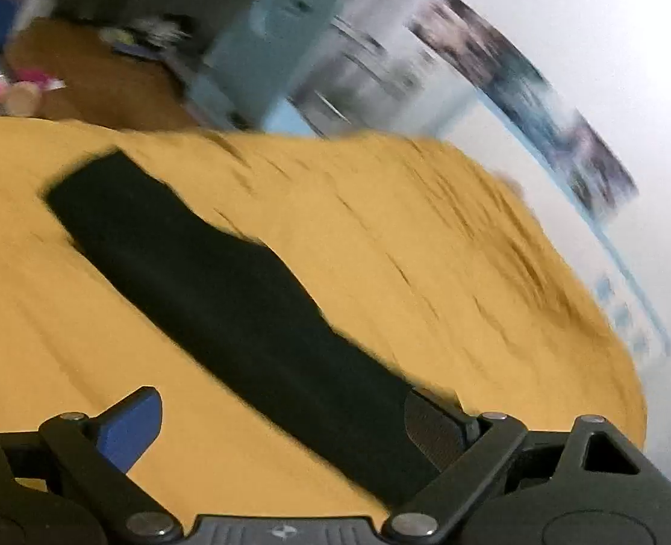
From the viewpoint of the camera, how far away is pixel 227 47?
3.849ft

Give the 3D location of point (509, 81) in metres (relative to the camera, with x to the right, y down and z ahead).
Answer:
(0.807, -0.857, 1.807)

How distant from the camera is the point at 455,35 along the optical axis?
183.2 centimetres

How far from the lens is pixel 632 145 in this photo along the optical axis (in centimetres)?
166.0

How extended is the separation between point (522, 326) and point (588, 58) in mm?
1359

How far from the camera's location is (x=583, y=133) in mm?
1742

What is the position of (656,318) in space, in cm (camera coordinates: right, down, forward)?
(154.8, 20.4, 174.8)

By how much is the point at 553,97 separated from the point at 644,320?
1099 millimetres

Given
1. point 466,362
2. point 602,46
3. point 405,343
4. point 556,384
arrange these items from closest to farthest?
point 405,343 < point 466,362 < point 556,384 < point 602,46

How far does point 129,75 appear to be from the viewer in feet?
5.473

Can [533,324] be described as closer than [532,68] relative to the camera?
Yes

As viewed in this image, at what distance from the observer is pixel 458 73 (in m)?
1.872

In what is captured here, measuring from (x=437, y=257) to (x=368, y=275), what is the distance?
40.4 centimetres

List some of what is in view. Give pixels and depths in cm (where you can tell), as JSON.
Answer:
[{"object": "floor", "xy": [90, 83], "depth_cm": 144.2}, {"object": "long black garment", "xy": [220, 294]}]

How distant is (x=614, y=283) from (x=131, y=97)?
222.2cm

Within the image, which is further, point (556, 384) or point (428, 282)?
point (556, 384)

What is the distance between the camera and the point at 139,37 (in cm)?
188.1

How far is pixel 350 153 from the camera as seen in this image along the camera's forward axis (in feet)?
2.891
